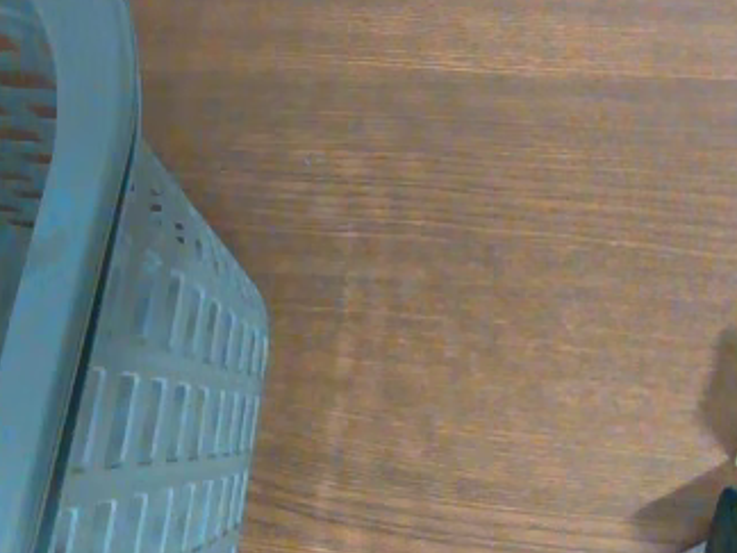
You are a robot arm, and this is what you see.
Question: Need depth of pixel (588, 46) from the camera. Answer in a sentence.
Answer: Pixel (588, 46) sits 43.8 centimeters from the camera.

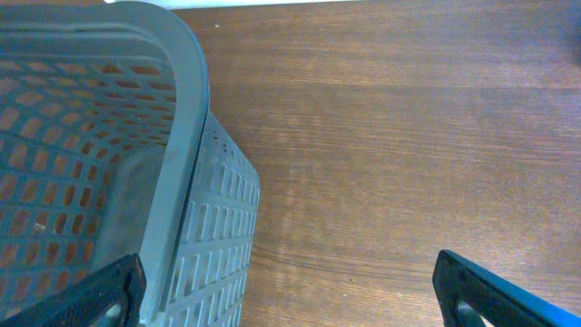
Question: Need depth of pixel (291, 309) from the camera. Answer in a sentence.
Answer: Pixel (291, 309) sits 38.7 centimeters from the camera.

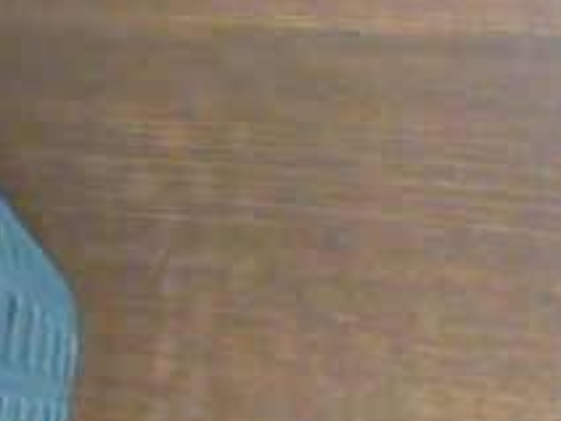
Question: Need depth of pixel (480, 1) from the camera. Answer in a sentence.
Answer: Pixel (480, 1) sits 45.5 centimeters from the camera.

